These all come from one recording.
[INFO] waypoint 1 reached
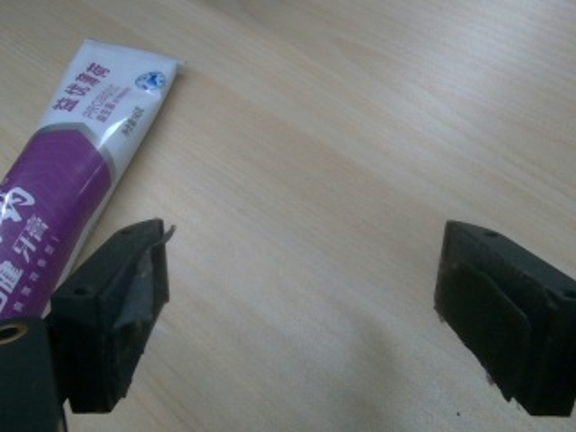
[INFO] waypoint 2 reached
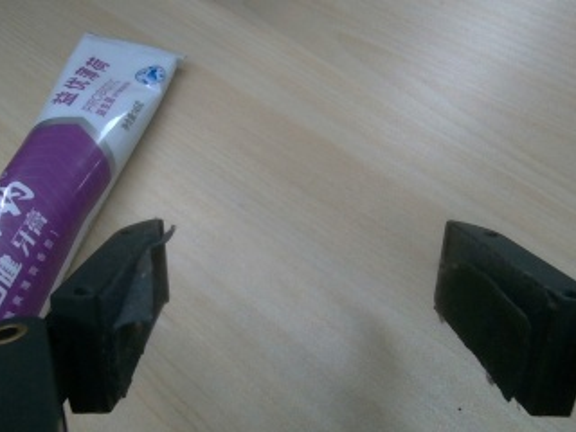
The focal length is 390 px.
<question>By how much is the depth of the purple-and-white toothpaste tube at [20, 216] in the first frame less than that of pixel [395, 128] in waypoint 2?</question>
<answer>6.9 cm.</answer>
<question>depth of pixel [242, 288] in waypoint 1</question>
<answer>13.6 cm.</answer>
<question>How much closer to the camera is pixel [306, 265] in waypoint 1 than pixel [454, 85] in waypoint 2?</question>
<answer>5.4 cm.</answer>
